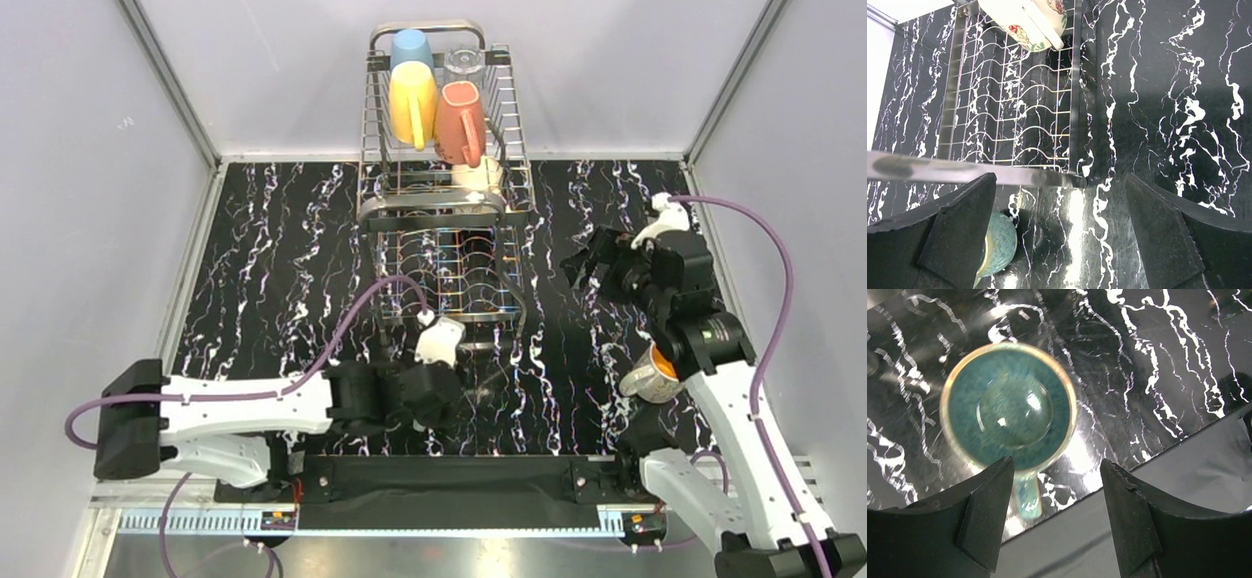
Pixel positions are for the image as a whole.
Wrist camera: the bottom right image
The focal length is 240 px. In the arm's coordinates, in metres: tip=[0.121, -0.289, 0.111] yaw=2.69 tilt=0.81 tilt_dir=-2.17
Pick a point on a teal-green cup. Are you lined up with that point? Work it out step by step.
Teal-green cup: at (1007, 407)
Where the gripper would land if it went straight down: (1053, 460)
Error right in the image: about -0.037 m
Error up in the image: about 0.041 m
Image right, in the arm's axes = (cos(yaw), sin(yaw)) = (cos(2.69), sin(2.69)) = (-0.900, 0.436)
Image up, in the arm's axes = (-sin(yaw), cos(yaw)) = (-0.436, -0.900)
Move = error right * image right + error up * image up = -0.037 * (-0.900, 0.436) + 0.041 * (-0.436, -0.900) = (0.015, -0.053) m
Target = tip + move = (0.121, -0.289) + (0.015, -0.053) = (0.136, -0.342) m
Distance to move = sqrt(0.015^2 + (-0.053)^2) = 0.055 m
Lined up (within 0.02 m)? 0.055 >= 0.02, so no
